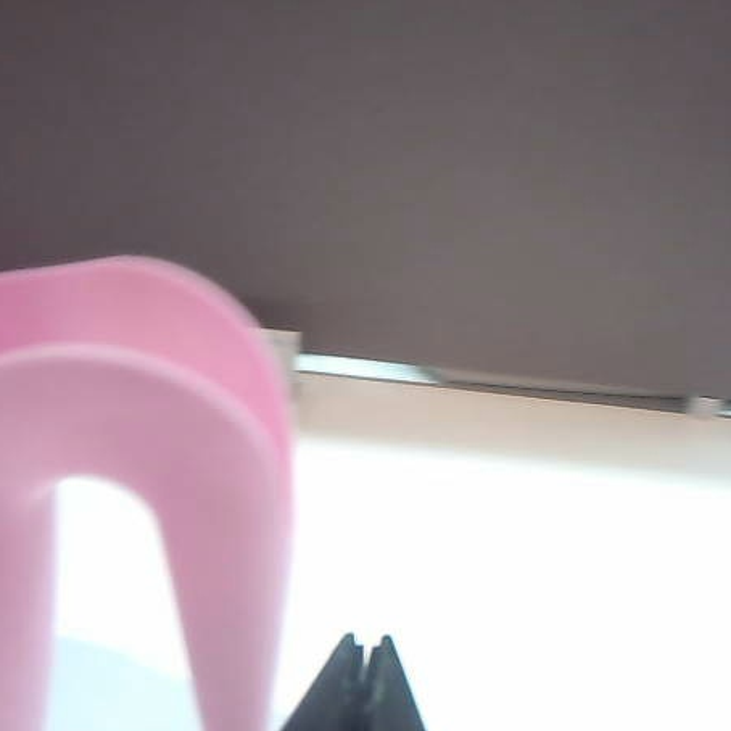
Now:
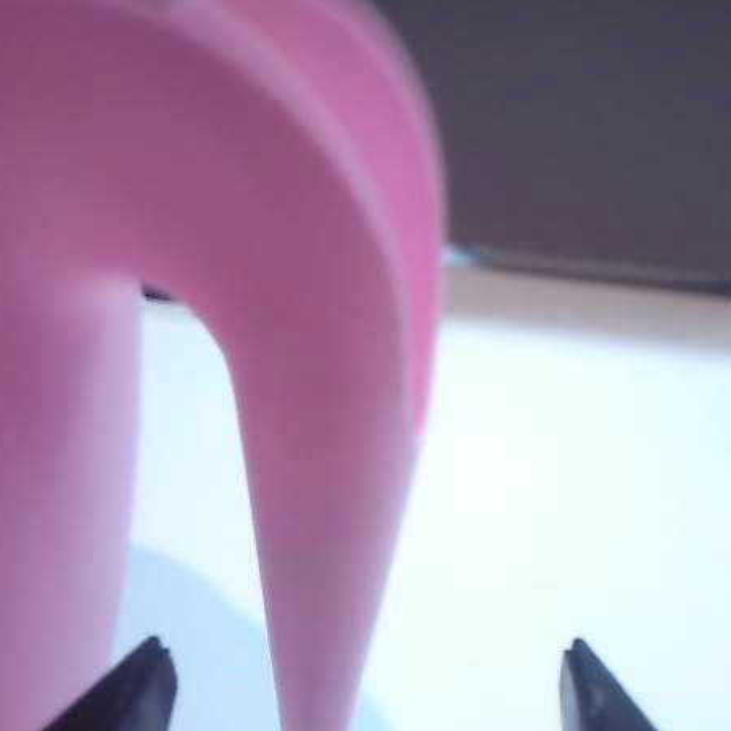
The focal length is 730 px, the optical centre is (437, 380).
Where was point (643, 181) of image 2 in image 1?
[588, 303]
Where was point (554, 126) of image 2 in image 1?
[498, 252]
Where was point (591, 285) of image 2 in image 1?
[543, 399]
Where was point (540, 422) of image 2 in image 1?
[485, 580]
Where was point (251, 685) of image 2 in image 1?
out of view
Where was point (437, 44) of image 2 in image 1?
[377, 177]
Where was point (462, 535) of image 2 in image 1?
out of view
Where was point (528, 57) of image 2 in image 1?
[469, 189]
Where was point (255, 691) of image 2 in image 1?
out of view
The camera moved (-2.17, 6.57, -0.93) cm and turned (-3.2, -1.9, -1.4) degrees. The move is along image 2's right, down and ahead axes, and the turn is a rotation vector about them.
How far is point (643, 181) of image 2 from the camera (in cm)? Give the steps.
Match in image 1: (588, 303)
Lens distortion: small
Without the rotation = (588, 303) rotated by (3.2, 1.9, 1.4) degrees = (617, 265)
Disparity in y = 265 − 181 = 84 px
Pixels from centre = 265 − 380 = -115 px
Depth = (focal length × move down − pixels from centre × move ahead) ÷ disparity = (730 × 6.57 − (-115) × (-0.93)) ÷ 84 = (4796.1 − 106.95) ÷ 84 = 4689.15 ÷ 84 = 55.8 cm
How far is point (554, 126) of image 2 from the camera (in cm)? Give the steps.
Match in image 1: (498, 252)
Lens distortion: small
Without the rotation = (498, 252) rotated by (3.2, 1.9, 1.4) degrees = (527, 211)
Disparity in y = 211 − 126 = 85 px
Pixels from centre = 211 − 380 = -169 px
Depth = (focal length × move down − pixels from centre × move ahead) ÷ disparity = (730 × 6.57 − (-169) × (-0.93)) ÷ 85 = (4796.1 − 157.17) ÷ 85 = 4638.93 ÷ 85 = 54.6 cm
